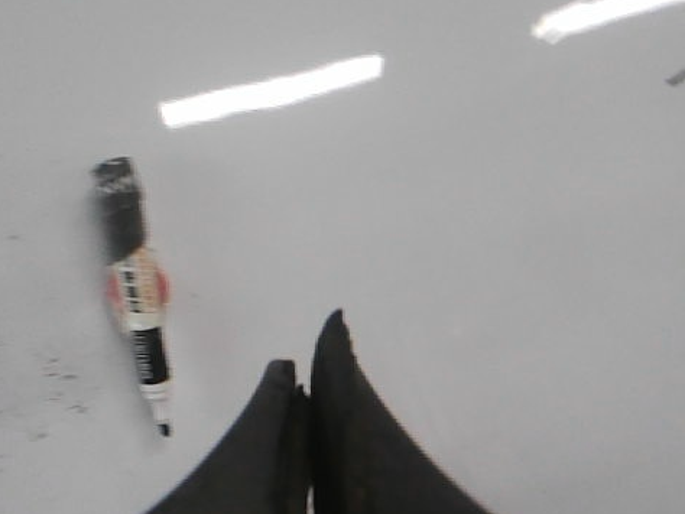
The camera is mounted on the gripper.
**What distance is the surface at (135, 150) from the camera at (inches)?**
13.6 in

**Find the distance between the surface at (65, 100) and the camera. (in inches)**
13.1 in

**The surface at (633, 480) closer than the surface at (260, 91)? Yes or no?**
no

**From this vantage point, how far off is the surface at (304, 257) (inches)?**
14.9 in

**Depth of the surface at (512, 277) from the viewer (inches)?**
16.4 in

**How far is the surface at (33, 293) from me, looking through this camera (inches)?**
13.5 in

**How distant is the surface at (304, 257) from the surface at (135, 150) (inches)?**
4.0 in

